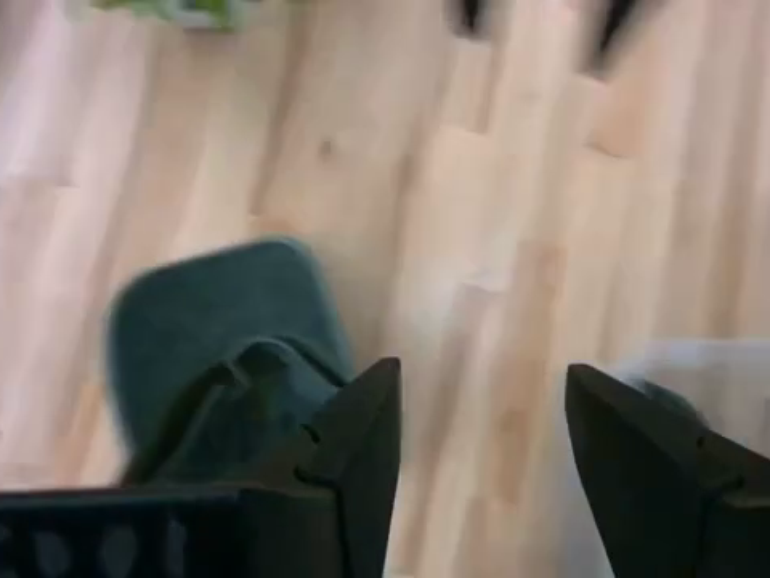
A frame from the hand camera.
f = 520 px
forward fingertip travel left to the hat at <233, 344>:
252 mm
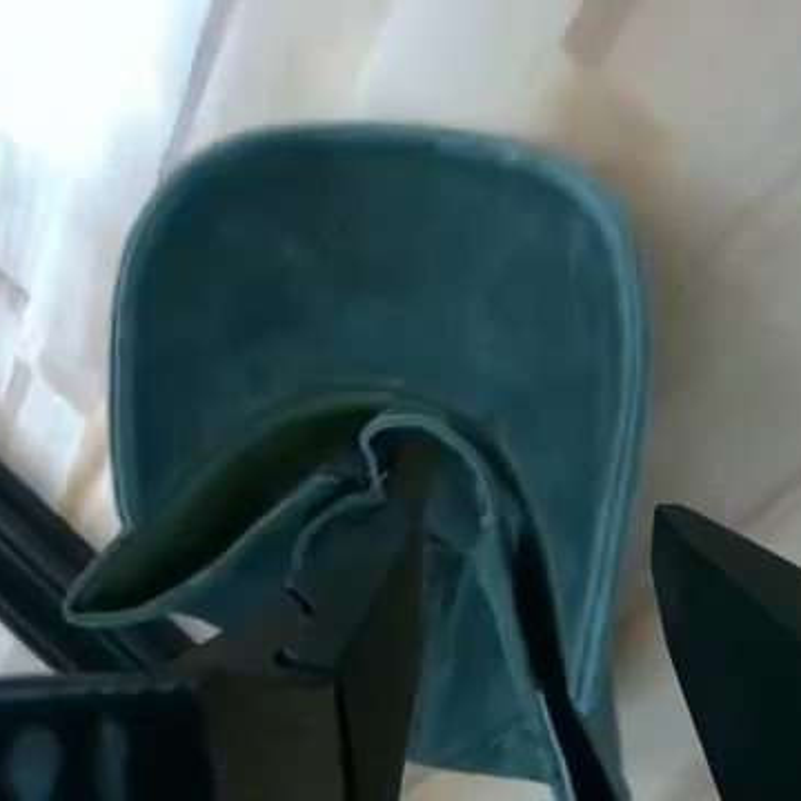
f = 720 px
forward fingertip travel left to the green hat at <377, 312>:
113 mm
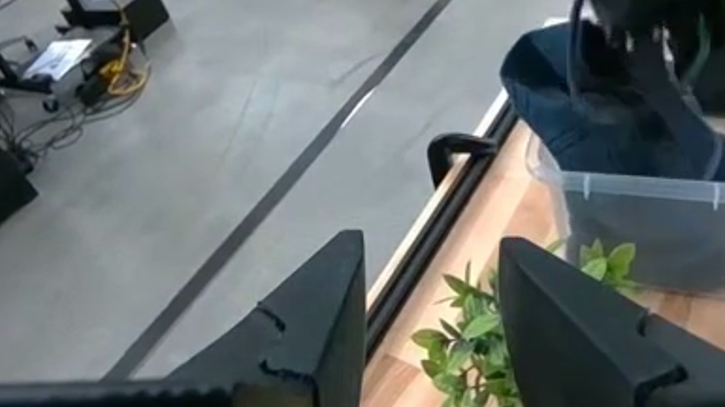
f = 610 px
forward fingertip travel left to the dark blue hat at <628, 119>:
346 mm
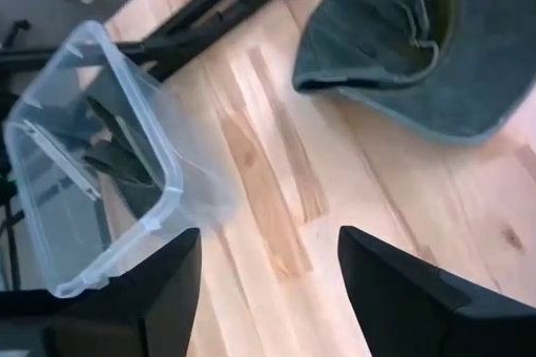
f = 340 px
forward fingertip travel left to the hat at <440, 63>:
245 mm
